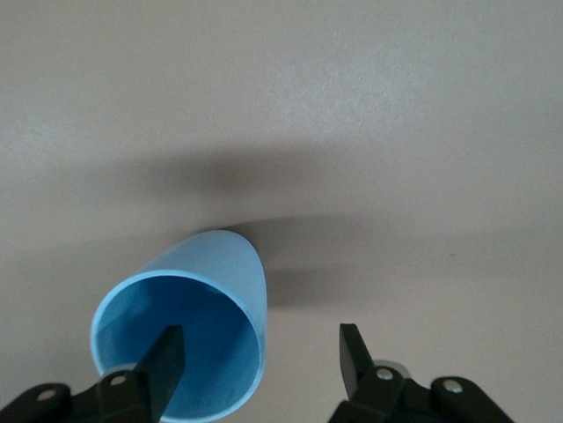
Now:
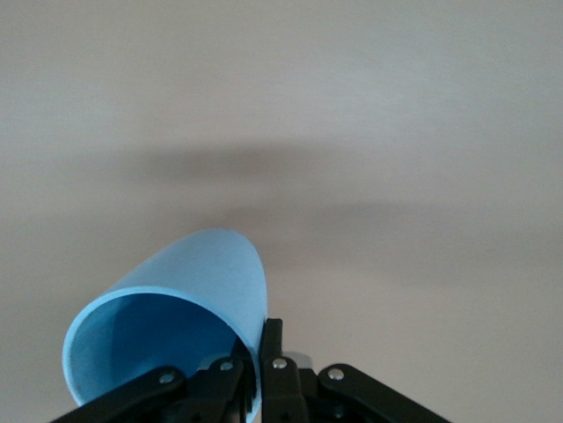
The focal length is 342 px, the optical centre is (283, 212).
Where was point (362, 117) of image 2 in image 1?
[255, 97]
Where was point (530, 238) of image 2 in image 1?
[494, 238]
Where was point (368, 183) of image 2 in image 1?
[275, 185]
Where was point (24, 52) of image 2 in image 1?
out of view
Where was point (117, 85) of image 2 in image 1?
out of view
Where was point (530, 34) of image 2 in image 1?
out of view
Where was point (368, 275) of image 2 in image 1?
[292, 304]
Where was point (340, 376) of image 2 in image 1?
on the gripper
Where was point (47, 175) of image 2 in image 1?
out of view
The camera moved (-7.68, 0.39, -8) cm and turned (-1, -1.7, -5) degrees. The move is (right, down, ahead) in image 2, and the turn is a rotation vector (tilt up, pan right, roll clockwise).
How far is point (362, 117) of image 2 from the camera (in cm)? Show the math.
Same point in image 1: (255, 97)
Lens distortion: small
Without the rotation = (255, 97) rotated by (1, 1.7, 5) degrees = (275, 89)
Disparity in x = 275 − 362 = -87 px
Pixels from centre = 275 − 283 = -8 px
Depth = (focal length × move right − pixels from centre × move ahead) / disparity = (342 × (-7.68) − (-8) × (-8)) / (-87) = (-2626.56 − 64) / (-87) = -2690.56 / (-87) = 30.9 cm
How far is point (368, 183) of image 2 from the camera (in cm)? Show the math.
Same point in image 1: (275, 185)
Lens distortion: small
Without the rotation = (275, 185) rotated by (1, 1.7, 5) degrees = (288, 179)
Disparity in x = 288 − 368 = -80 px
Pixels from centre = 288 − 283 = 5 px
Depth = (focal length × move right − pixels from centre × move ahead) / disparity = (342 × (-7.68) − 5 × (-8)) / (-80) = (-2626.56 − (-40)) / (-80) = -2586.56 / (-80) = 32.3 cm
